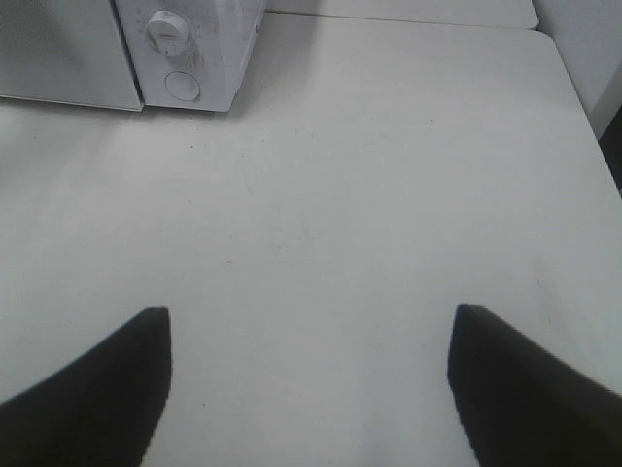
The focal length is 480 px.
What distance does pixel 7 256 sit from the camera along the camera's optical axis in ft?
1.374

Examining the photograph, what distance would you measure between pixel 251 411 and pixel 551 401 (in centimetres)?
29.8

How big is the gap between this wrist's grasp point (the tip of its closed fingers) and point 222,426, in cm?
25.2

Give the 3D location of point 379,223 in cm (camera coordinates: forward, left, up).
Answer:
(45.4, -6.4, -0.8)

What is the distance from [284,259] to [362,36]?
1.241 ft

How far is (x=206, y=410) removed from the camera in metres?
0.343

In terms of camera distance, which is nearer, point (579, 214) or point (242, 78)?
point (579, 214)

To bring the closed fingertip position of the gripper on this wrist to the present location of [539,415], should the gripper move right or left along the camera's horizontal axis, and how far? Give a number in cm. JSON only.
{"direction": "right", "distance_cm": 3.8}

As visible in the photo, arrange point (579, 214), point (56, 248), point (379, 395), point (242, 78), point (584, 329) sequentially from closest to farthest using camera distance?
point (379, 395) → point (584, 329) → point (56, 248) → point (579, 214) → point (242, 78)

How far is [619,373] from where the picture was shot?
368 millimetres

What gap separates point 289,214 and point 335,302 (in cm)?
10.1

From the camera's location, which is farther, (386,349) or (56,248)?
(56,248)

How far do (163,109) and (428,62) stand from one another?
334 millimetres

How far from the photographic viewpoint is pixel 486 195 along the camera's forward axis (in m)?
0.482

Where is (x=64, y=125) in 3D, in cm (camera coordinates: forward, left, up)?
(52.8, 26.6, 9.6)

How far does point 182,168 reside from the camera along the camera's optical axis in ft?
1.612

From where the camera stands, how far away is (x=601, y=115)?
0.571 meters

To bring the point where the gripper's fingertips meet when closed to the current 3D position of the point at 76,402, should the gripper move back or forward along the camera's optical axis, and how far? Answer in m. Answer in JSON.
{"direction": "back", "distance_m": 0.045}

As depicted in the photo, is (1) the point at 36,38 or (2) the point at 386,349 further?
(1) the point at 36,38

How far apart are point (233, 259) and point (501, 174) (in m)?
0.285

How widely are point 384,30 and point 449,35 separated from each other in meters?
0.089

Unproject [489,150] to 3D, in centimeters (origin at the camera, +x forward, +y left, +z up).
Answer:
(52.4, -19.2, 6.9)

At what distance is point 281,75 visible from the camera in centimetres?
59.8

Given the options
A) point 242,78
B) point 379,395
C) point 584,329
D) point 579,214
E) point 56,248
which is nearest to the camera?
point 379,395

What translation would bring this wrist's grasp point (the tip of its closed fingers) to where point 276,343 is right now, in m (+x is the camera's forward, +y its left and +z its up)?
(0.254, 0.027, -0.069)

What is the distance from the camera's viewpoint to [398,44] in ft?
2.135

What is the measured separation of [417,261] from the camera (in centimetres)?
42.8
